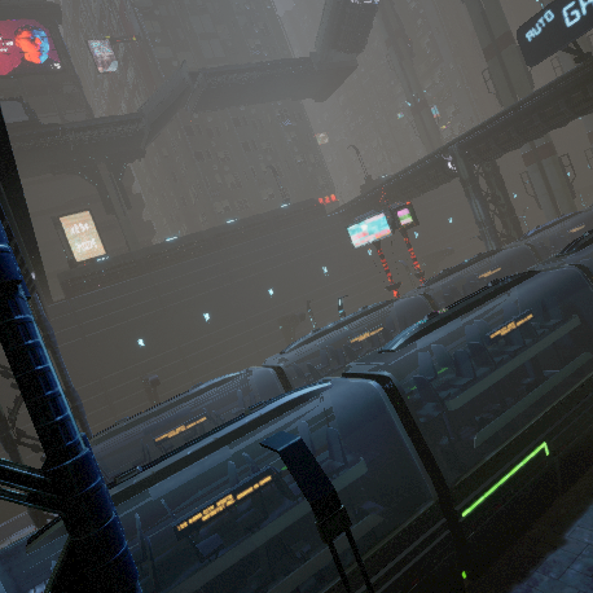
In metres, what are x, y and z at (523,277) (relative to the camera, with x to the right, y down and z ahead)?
(6.62, -0.54, 13.16)

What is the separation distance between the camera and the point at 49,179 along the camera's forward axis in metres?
38.6

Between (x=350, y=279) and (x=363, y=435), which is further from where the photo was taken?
(x=350, y=279)

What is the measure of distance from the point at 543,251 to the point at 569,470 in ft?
55.5

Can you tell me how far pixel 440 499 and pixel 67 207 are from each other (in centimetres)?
4153

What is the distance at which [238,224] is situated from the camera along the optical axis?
1397 inches

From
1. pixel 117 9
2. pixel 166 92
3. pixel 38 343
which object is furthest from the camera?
pixel 117 9

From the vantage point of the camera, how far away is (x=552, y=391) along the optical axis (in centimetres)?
1224

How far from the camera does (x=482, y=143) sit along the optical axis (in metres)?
28.1

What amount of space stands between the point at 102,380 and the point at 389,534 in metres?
24.8

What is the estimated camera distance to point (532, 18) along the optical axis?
2135 centimetres

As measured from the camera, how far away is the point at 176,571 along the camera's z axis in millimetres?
7490

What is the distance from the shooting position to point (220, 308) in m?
32.9

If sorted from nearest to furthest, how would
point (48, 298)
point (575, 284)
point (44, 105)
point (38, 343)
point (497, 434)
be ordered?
point (38, 343) < point (497, 434) < point (575, 284) < point (48, 298) < point (44, 105)

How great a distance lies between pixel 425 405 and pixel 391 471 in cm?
227

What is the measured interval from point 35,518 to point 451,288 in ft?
70.3

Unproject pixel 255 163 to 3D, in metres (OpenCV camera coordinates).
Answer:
(-4.97, -15.31, 47.96)

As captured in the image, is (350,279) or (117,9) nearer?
(350,279)

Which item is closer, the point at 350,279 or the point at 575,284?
the point at 575,284

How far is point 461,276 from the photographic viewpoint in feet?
78.6

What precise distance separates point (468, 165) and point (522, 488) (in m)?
24.0

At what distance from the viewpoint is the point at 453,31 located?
69717 mm

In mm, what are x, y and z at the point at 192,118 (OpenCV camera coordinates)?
(-11641, -19525, 44832)
